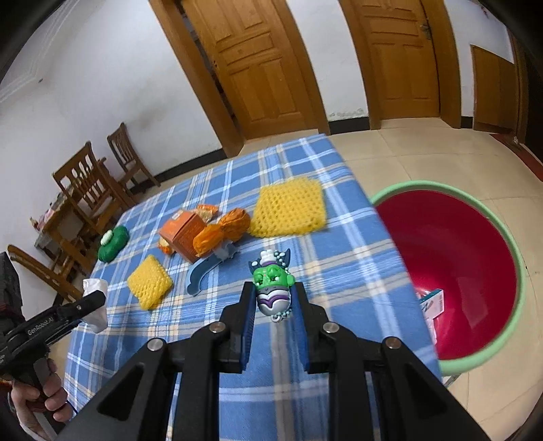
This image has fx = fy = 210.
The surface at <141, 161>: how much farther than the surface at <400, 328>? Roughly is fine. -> 1.9 metres
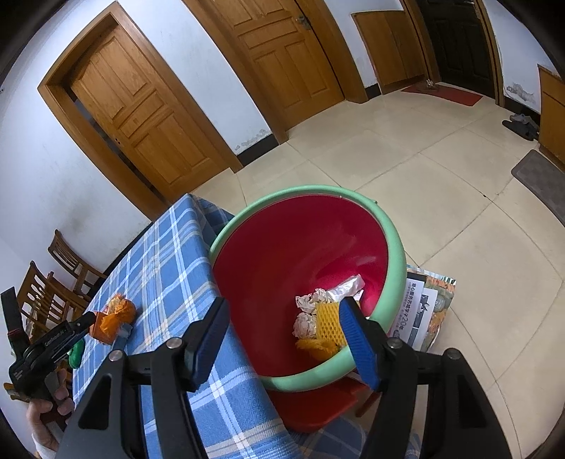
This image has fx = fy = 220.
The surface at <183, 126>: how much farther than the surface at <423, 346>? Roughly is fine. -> 1.2 metres
